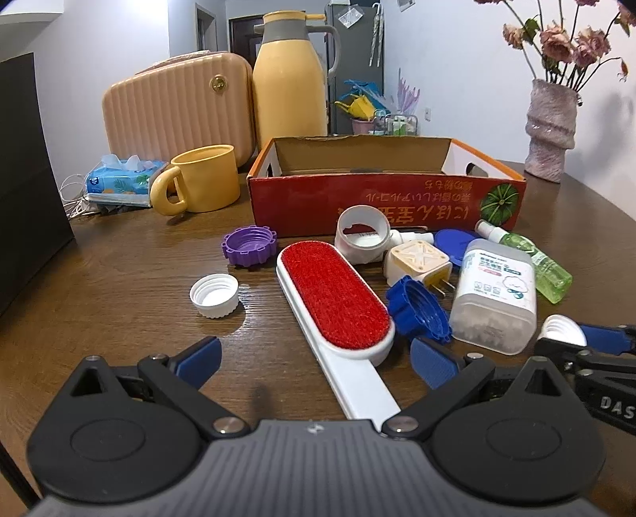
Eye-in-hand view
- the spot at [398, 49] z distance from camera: 198.3 centimetres
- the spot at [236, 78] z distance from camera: 43.4 centimetres
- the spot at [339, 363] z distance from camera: 16.3 centimetres
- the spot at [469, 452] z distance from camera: 4.6 centimetres
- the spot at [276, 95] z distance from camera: 46.4 centimetres
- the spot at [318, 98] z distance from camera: 49.4 centimetres
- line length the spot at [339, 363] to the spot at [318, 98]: 49.5 centimetres
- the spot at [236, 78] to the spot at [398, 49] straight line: 232.2 centimetres
